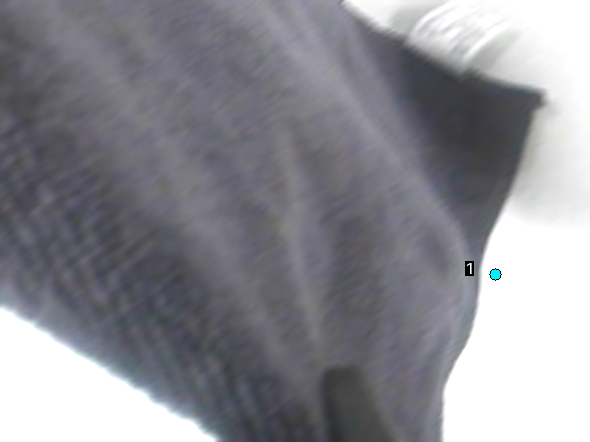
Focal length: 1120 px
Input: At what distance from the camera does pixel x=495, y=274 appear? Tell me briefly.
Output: Its depth is about 368 mm.
